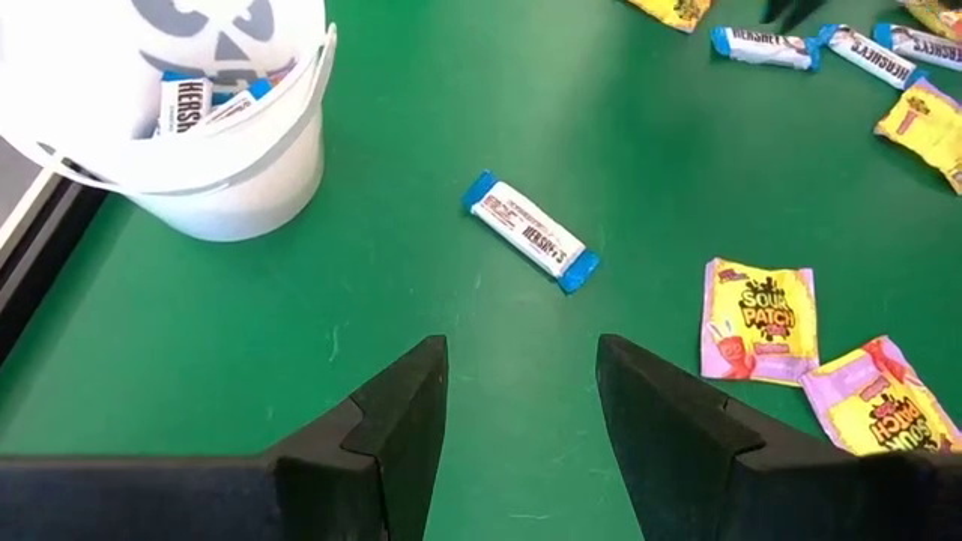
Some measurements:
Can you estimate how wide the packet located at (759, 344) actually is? Around 7.3 centimeters
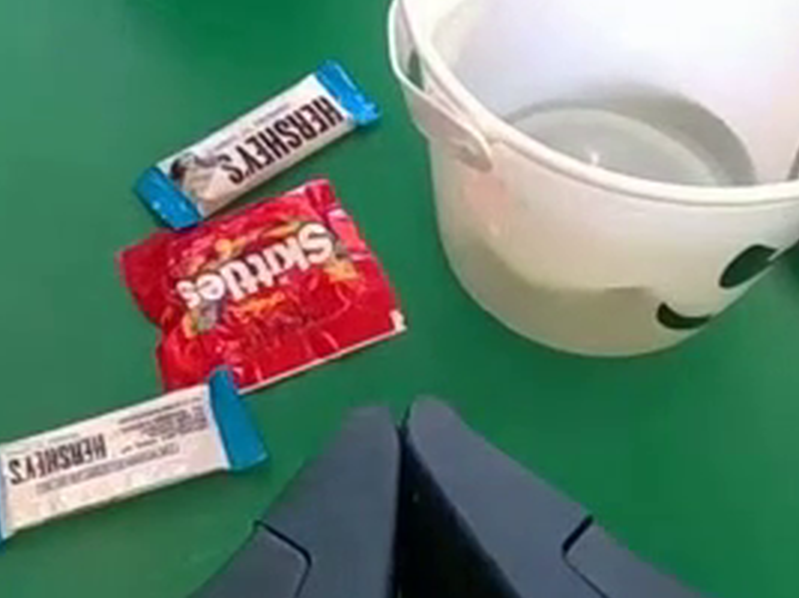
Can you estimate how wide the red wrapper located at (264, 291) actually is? Around 7.7 centimeters
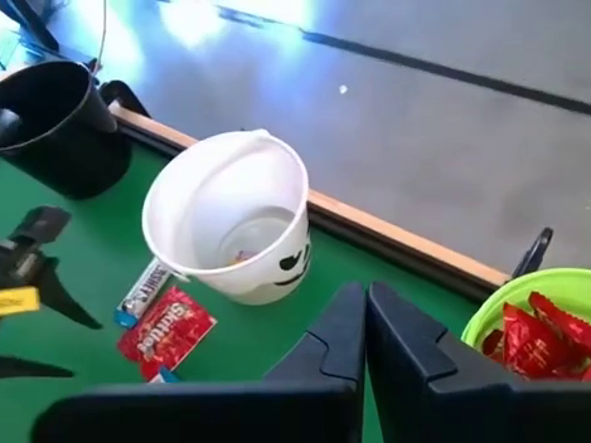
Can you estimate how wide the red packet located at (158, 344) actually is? Around 7.7 centimeters
